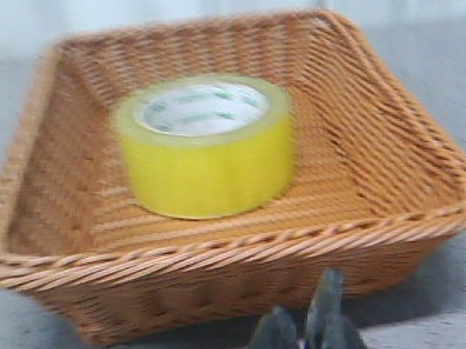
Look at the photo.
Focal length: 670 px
Q: What's the actual width across the tape at 206,140 in cm?
A: 10.3 centimeters
Q: What's the range from the camera to the tape at 206,140 in cm?
A: 38.9 centimeters
